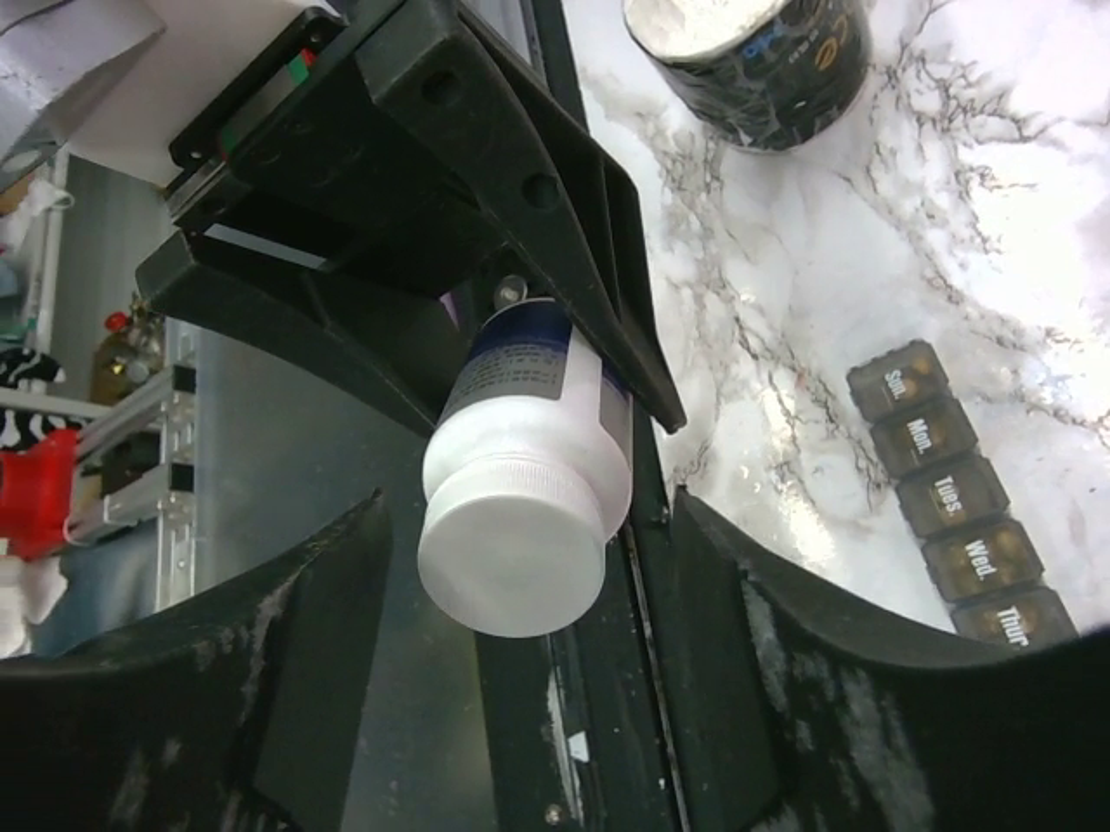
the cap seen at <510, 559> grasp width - 3.8 cm
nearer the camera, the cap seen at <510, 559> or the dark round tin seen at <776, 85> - The cap
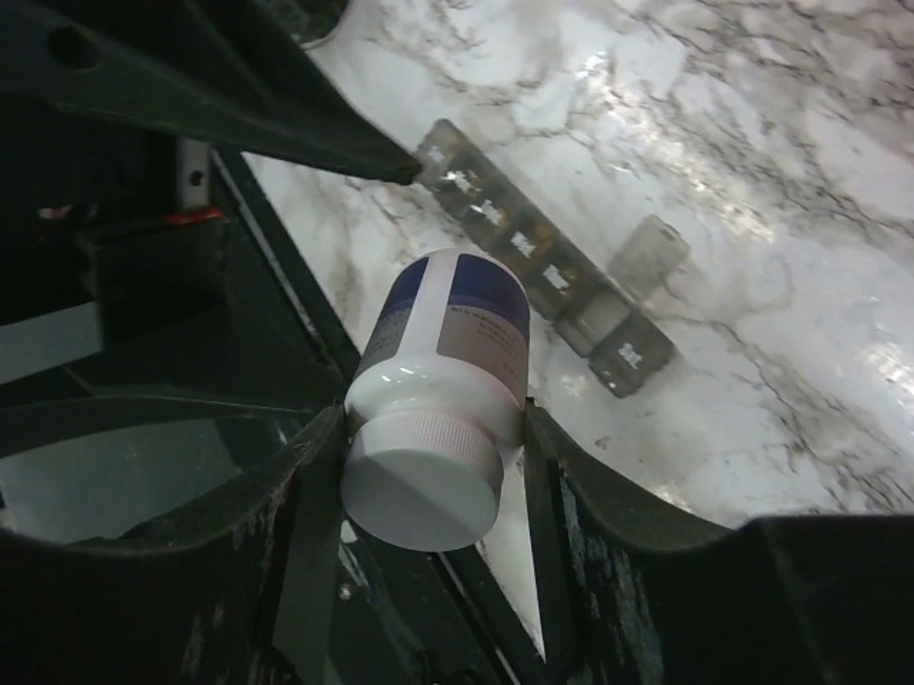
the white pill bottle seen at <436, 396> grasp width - 4.5 cm
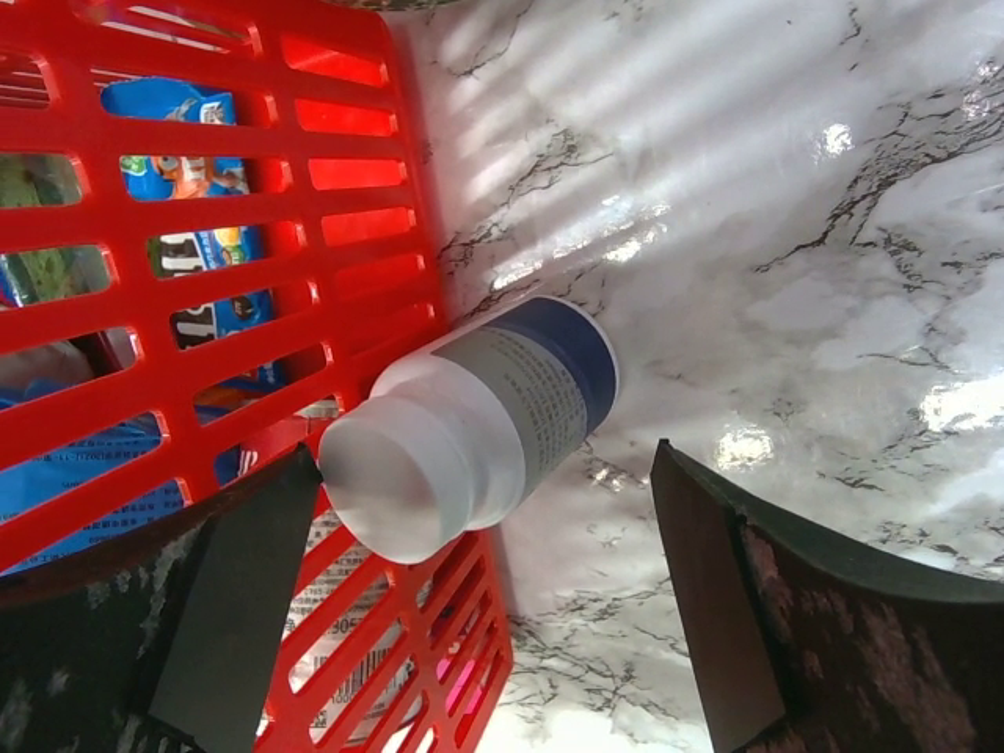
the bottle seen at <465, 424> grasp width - 4.6 cm
